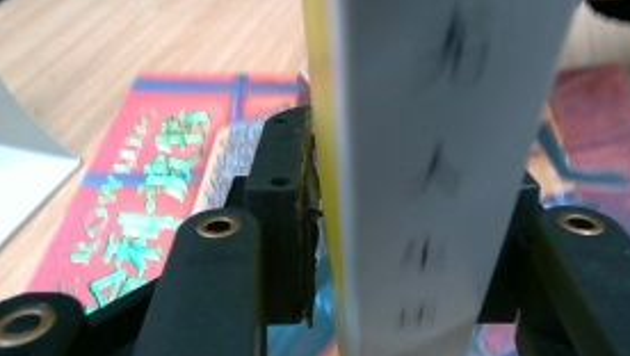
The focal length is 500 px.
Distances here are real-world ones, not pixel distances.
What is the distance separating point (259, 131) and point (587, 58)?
0.250 metres

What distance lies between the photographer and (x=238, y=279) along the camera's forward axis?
0.211 feet

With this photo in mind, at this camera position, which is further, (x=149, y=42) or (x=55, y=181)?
(x=149, y=42)

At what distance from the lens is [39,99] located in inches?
14.62

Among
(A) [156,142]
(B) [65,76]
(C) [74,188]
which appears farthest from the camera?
(B) [65,76]

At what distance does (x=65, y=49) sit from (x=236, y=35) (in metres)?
0.149

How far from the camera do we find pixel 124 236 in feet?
0.638

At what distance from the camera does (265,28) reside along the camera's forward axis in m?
0.415

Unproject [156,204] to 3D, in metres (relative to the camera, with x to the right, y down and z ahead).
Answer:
(-0.064, 0.010, 0.204)

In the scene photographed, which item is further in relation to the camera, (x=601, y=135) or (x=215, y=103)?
(x=215, y=103)

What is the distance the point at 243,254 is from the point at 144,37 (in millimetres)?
401

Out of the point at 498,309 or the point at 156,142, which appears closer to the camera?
the point at 498,309

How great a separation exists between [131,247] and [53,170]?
0.490ft

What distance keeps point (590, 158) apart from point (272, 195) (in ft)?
0.542

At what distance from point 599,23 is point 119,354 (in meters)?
0.410

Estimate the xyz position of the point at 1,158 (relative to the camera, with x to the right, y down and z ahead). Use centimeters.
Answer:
(-20.0, -1.3, 32.1)

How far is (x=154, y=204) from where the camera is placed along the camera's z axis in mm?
204

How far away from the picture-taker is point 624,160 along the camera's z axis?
0.192 metres

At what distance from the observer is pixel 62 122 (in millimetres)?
347

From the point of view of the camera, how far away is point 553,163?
0.197 metres

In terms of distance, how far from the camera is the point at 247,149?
21.9cm

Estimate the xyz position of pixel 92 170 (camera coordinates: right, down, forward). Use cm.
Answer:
(-9.5, -0.4, 21.6)

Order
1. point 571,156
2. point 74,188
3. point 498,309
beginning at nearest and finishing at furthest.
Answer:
point 498,309
point 571,156
point 74,188
